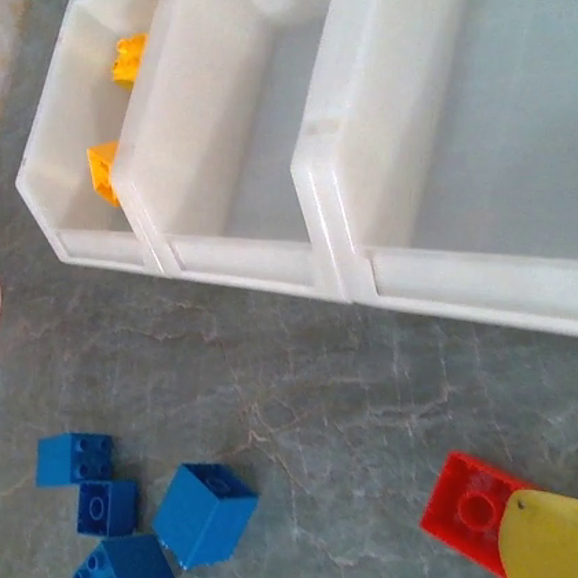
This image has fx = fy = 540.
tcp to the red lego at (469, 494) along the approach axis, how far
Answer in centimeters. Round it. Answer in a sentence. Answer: In the gripper's forward direction, the gap from the tips to the red lego at (469, 494) measures 8 cm.
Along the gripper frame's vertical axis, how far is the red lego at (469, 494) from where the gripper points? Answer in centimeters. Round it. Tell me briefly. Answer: You'd move 7 cm down.
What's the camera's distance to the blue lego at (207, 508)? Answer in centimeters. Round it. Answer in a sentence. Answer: The estimated depth of the blue lego at (207, 508) from the camera is 26 cm.
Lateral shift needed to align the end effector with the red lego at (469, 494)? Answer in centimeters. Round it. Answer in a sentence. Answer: Taken left-right from the claw, the red lego at (469, 494) is located 9 cm to the right.
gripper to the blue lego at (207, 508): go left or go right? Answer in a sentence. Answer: The lateral correction needed for the blue lego at (207, 508) is to the left.
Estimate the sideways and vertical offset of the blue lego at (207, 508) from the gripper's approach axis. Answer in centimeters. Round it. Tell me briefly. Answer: Shift 1 cm to the left and 12 cm down.
